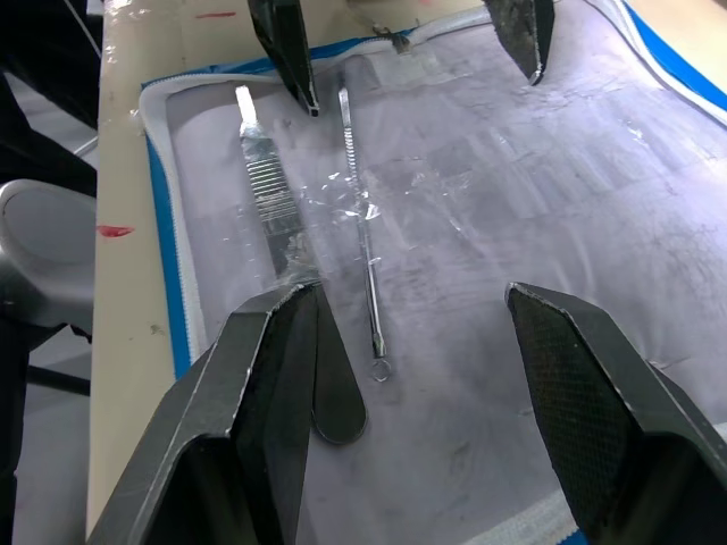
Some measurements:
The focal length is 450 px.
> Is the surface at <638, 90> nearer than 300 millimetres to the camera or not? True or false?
true
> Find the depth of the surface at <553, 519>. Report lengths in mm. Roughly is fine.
84
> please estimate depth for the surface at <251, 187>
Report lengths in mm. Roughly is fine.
127
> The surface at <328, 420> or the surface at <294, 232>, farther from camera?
surface at <294, 232>
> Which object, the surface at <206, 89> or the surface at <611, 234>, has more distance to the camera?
surface at <206, 89>
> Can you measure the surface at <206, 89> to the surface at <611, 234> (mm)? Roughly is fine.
132
